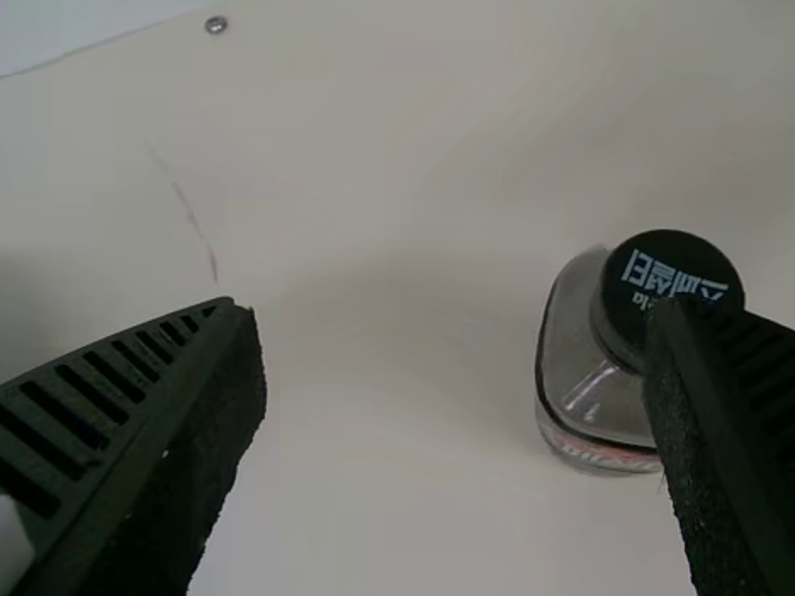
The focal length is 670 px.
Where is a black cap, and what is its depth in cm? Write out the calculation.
Pixel: (654, 265)
Opposite edges: (595, 331), (719, 251)
Apparent span = √((719 − 595)² + (331 − 251)²) = 148 px
Actual span ≈ 4.1 cm
Distance = focal length × actual span / apparent span = 670 × 4.1 / 148 = 18.6 cm
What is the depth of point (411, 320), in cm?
35.0
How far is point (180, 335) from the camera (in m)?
0.106
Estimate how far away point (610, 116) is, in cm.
39.7
